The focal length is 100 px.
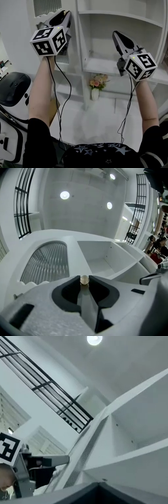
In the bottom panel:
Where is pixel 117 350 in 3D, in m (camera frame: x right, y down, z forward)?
(1.281, -2.885, 3.574)

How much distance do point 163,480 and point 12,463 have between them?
316 millimetres

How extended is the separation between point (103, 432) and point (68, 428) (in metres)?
1.72

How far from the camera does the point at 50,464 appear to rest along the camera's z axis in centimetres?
22.4

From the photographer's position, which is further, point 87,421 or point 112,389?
point 112,389

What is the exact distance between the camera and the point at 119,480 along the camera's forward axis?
0.20 metres

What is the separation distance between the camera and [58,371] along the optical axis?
358.7cm

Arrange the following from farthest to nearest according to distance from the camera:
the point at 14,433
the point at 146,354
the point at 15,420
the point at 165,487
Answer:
the point at 146,354, the point at 15,420, the point at 14,433, the point at 165,487

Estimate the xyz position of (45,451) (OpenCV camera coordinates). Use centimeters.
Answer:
(-113.0, 89.3, 273.3)

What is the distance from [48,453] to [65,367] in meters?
3.25

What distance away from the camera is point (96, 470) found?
224 mm

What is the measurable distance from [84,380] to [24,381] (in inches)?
85.70

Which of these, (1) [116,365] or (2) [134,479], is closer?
(2) [134,479]

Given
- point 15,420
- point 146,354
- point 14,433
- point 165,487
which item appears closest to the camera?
point 165,487

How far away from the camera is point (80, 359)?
13.266ft

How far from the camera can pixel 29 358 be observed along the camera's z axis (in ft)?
8.86

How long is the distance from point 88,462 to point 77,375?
4012 mm

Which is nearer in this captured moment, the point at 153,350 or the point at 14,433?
the point at 14,433

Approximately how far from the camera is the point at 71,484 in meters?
0.22

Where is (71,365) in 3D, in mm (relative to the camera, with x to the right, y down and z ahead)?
(-499, -2087, 3691)

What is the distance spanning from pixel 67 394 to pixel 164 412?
8.758 feet

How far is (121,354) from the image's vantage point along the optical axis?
3.60 m

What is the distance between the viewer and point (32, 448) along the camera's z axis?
9.323ft
